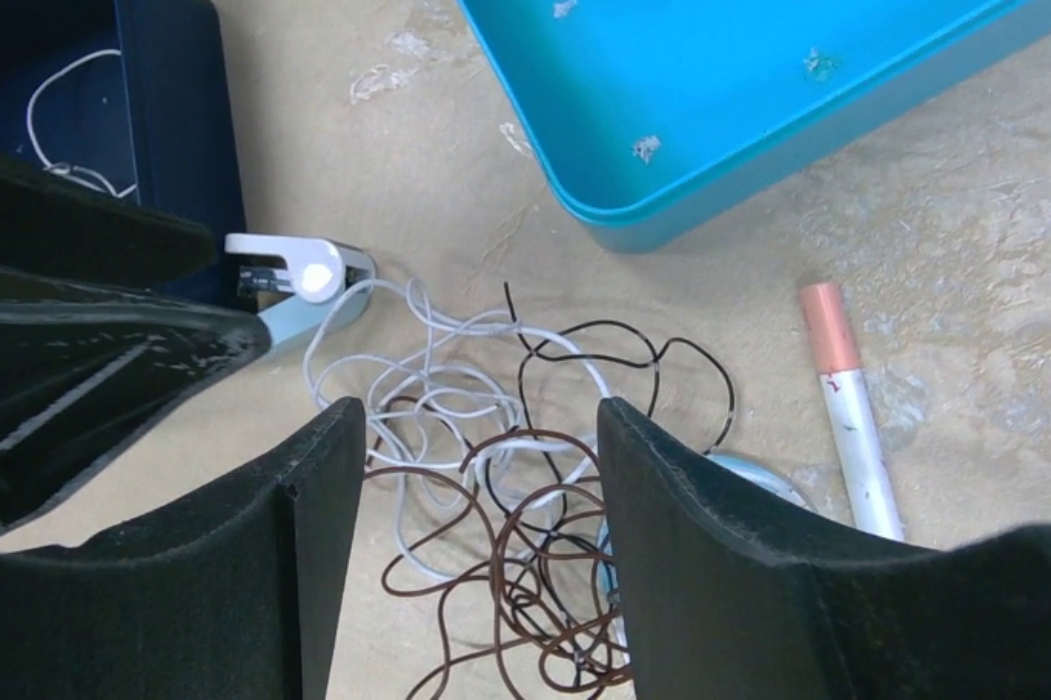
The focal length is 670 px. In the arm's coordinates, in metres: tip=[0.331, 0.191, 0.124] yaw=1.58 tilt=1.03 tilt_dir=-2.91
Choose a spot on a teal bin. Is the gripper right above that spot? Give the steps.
Teal bin: at (693, 74)
Where the gripper would land: (584, 407)
Offset right in the image ~ 0.044 m
Offset up in the image ~ 0.123 m
Image right, in the arm's axes = (cos(yaw), sin(yaw)) = (cos(1.58), sin(1.58)) = (-0.009, 1.000)
Image up, in the arm's axes = (-sin(yaw), cos(yaw)) = (-1.000, -0.009)
Move = offset right * image right + offset up * image up = 0.044 * (-0.009, 1.000) + 0.123 * (-1.000, -0.009) = (-0.123, 0.043) m
Target = tip + move = (0.331, 0.191) + (-0.123, 0.043) = (0.208, 0.234) m
Distance to move = sqrt((-0.123)**2 + 0.043**2) = 0.130 m
Lined up (within 0.02 m)? 0.130 >= 0.02, so no
